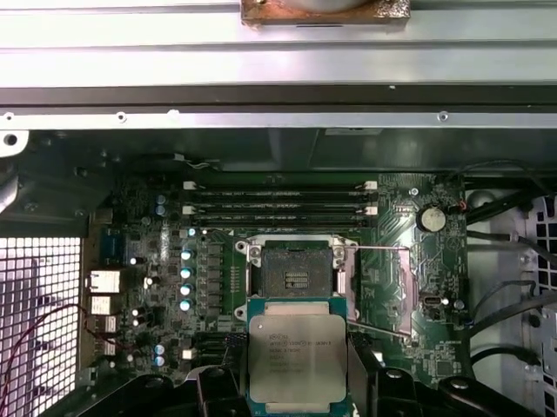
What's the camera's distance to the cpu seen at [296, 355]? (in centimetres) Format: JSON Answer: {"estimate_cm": 15.1}
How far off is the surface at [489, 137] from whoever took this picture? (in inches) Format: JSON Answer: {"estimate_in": 7.7}
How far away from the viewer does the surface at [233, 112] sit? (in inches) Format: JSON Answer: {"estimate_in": 5.8}
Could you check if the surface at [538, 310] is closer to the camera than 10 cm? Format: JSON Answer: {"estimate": false}
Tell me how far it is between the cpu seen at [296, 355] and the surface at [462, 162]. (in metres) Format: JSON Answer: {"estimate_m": 0.198}
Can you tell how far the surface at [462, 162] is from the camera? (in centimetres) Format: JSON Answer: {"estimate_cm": 25.9}
